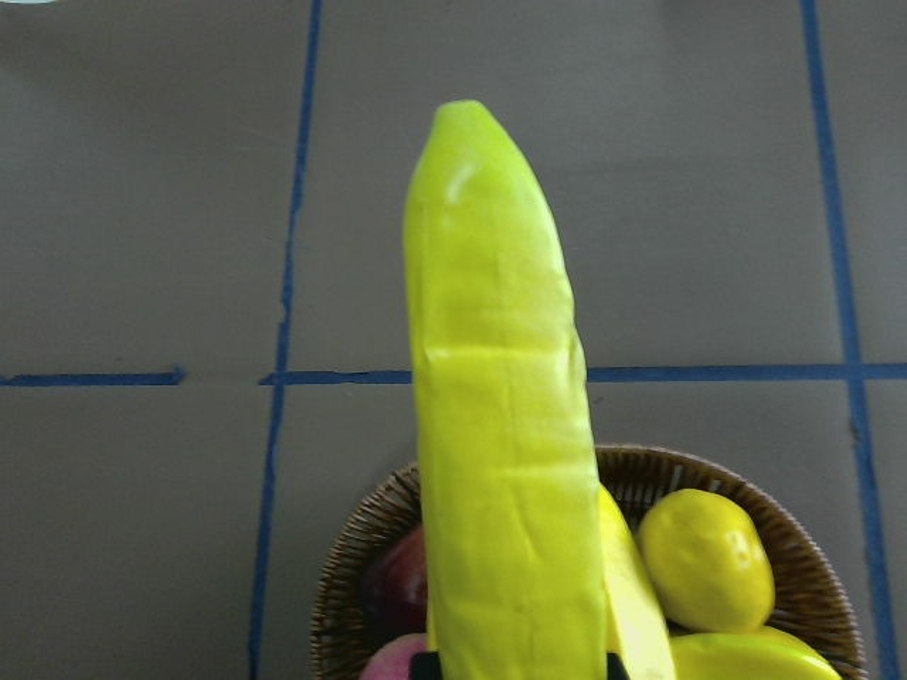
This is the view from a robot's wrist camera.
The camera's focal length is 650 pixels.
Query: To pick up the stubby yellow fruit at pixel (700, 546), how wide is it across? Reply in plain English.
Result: The estimated width of the stubby yellow fruit at pixel (700, 546) is 2.4 inches.
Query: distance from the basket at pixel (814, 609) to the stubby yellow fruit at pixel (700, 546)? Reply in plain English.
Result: The real-world distance between the basket at pixel (814, 609) and the stubby yellow fruit at pixel (700, 546) is approximately 3.4 inches.
